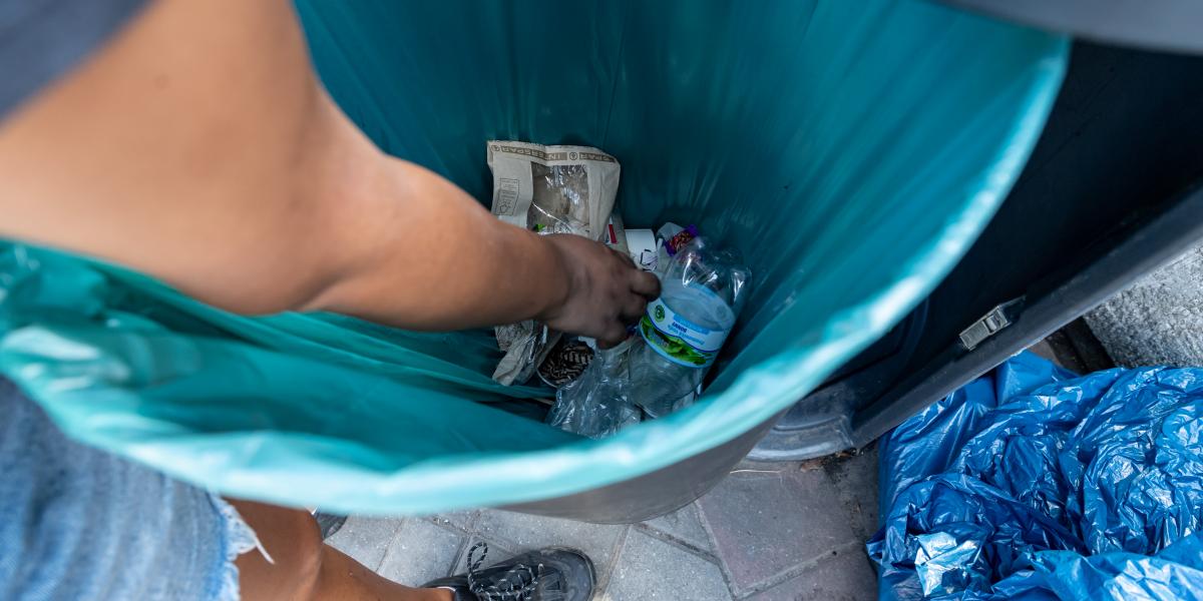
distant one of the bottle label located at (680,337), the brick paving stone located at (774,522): the brick paving stone
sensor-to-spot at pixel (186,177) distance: 36.3 cm
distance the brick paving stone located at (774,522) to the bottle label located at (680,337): 36.5 cm
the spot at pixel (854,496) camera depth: 106.2 cm
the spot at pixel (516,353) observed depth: 94.6 cm
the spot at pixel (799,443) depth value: 104.9 cm
